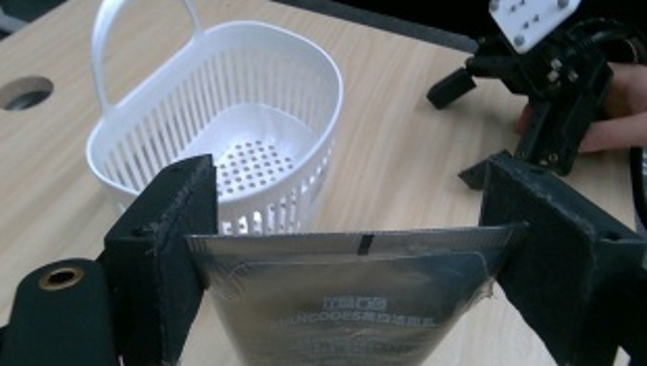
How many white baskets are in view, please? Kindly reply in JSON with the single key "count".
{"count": 1}
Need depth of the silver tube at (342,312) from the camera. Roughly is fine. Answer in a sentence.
The camera sees the silver tube at (342,312) at a depth of 8 centimeters.
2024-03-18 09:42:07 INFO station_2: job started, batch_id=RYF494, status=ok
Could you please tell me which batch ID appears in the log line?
The batch ID in the log line is RYF494.
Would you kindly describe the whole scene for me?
A pair of black gripper jaws holds a silvery, flat-ended package with printed text on it, above a light wood-grain table. A white plastic basket with slotted sides and a handle stands on the table. At the upper right there is another black robotic gripper, with part of a person's hand beside it.
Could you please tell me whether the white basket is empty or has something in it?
It is empty.
